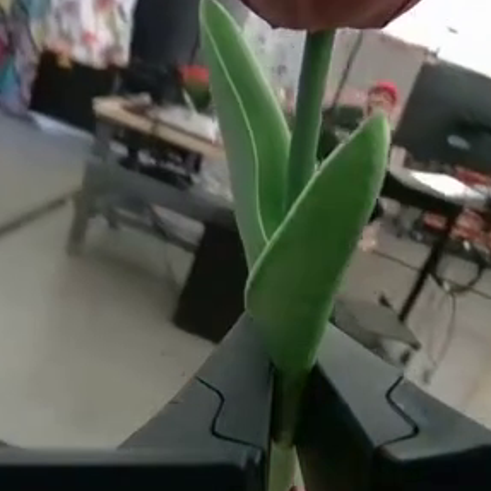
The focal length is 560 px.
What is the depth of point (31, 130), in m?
4.880
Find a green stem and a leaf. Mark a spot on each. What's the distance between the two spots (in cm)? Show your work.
Green stem: pixel (317, 40), depth ≈ 9.4 cm
Leaf: pixel (301, 264), depth ≈ 8.5 cm
Difference in the image plane ≈ 3.8 cm
Depth difference = 9.4 - 8.5 = 0.9 cm
Distance = √(difference in the image plane² + depth difference²) = √(3.8² + 0.9²) = 3.9 cm
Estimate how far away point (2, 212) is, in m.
3.180
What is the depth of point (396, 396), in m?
0.070
